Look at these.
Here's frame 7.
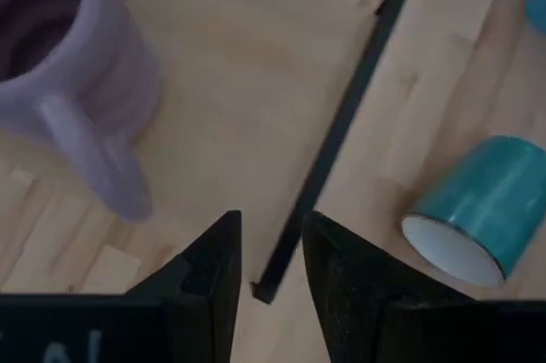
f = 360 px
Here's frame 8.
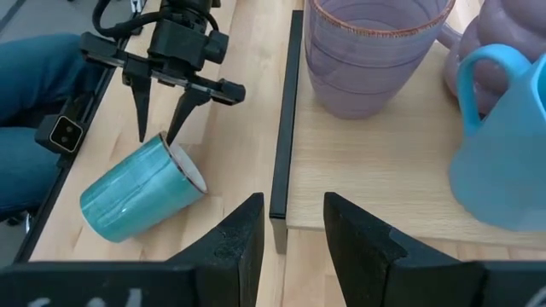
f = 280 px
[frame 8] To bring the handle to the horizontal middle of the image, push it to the left.
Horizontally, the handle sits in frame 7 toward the left.
